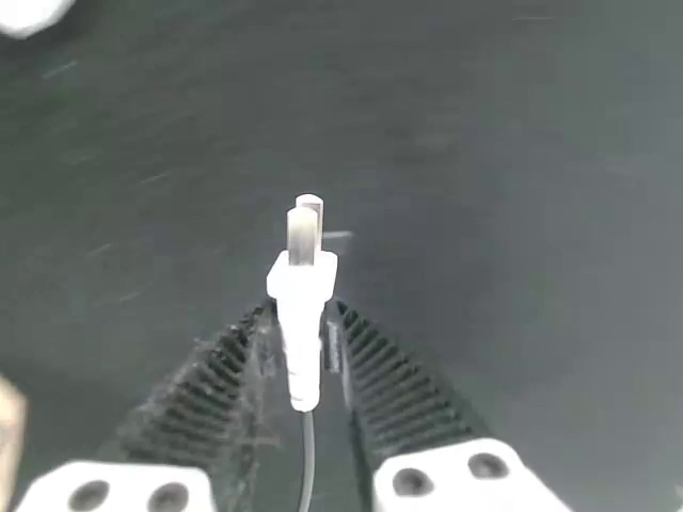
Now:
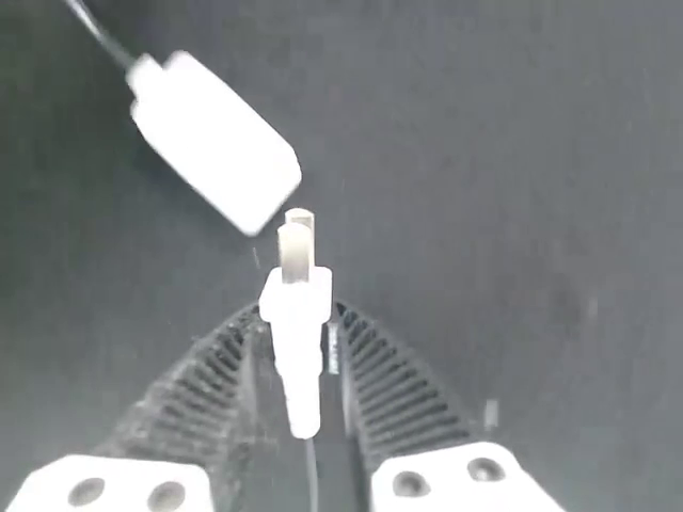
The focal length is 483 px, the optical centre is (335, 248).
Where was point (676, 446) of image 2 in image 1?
[499, 278]
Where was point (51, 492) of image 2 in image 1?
on the gripper
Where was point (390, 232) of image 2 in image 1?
[206, 38]
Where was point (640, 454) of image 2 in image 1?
[464, 283]
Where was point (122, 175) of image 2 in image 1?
out of view
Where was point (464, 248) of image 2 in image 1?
[291, 65]
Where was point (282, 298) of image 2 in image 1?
moved
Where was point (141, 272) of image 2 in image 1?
out of view
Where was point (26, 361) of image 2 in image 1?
out of view
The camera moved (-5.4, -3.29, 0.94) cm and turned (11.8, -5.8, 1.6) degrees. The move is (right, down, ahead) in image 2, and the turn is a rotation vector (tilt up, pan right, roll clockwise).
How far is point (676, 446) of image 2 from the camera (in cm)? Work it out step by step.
Match in image 1: (499, 278)
Lens distortion: small
Without the rotation = (499, 278) rotated by (-11.8, 5.8, -1.6) degrees = (565, 378)
Shift in x = 565 − 676 = -111 px
Pixels from centre = 565 − 335 = 230 px
Depth = (focal length × move right − pixels from centre × move ahead) ÷ shift = (483 × (-5.4) − 230 × 0.94) ÷ (-111) = (-2608.2 − 216.2) ÷ (-111) = -2824.4 ÷ (-111) = 25.4 cm
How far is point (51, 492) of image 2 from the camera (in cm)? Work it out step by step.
Match in image 1: it moves with the camera, so can't triangulate
Depth by eye ≈ 7.0 cm
